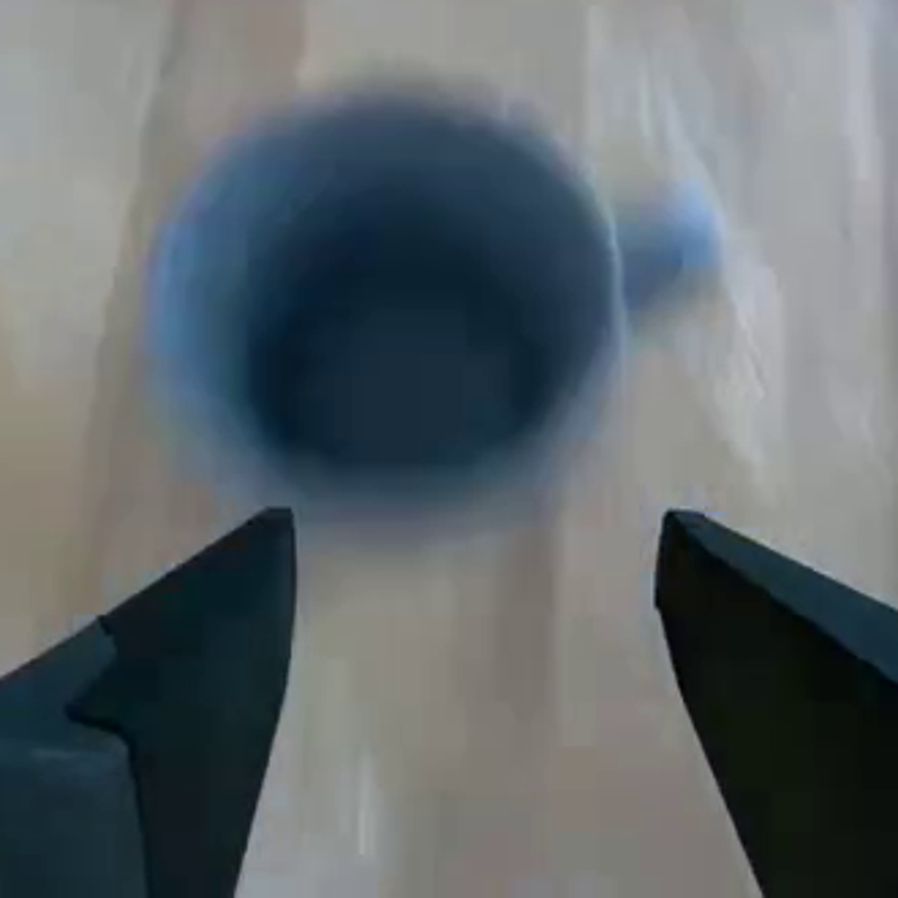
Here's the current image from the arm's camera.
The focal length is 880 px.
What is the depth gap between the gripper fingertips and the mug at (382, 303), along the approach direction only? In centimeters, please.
14.3
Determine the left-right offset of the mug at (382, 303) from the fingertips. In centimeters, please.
left 2.2
